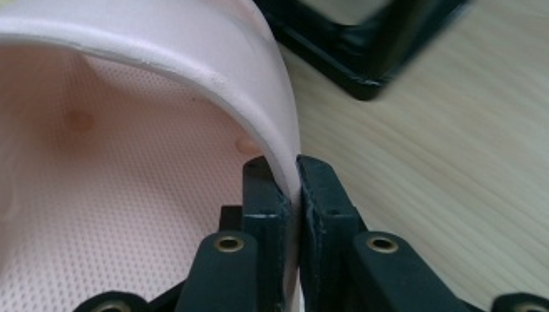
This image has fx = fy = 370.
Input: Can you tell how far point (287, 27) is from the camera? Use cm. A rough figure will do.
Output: 21 cm
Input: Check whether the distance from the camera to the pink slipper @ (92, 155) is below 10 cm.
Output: no
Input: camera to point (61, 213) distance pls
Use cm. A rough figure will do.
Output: 13 cm
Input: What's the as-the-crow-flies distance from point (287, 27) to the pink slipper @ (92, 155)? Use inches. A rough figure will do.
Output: 5 in
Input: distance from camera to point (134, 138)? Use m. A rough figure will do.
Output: 0.16 m
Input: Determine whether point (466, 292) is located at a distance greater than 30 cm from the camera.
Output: no
